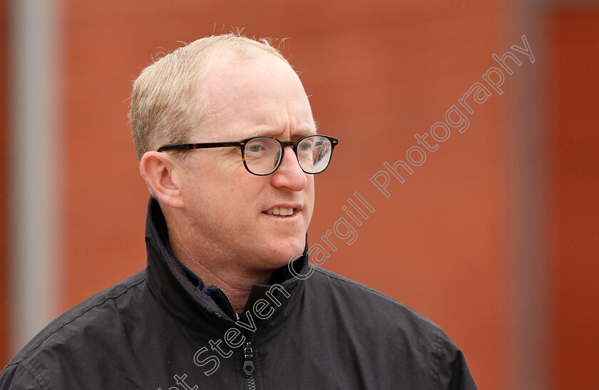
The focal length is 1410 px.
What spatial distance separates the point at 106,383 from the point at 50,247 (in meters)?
8.61

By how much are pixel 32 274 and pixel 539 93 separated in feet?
16.6

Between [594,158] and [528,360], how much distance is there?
7.15 ft

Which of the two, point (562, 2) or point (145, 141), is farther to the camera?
point (562, 2)

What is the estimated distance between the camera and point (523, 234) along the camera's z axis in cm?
1309

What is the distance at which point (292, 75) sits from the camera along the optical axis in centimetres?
458

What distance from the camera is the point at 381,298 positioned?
4934 mm

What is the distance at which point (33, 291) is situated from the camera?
490 inches

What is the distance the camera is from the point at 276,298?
432 cm

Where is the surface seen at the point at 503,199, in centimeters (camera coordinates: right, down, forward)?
(186, 4, 1288)

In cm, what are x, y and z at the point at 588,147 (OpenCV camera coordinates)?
(284, -46, 1384)

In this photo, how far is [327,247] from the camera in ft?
40.8

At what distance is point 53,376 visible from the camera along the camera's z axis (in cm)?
401

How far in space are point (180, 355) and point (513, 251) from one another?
353 inches

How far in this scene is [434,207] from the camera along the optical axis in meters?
12.8

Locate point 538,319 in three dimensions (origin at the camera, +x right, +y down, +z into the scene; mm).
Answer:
(2247, 1172, 13234)

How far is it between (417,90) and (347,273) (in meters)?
1.78

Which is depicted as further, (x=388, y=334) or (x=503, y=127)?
(x=503, y=127)

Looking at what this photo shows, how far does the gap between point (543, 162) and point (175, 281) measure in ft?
31.6

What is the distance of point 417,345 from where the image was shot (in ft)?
15.2
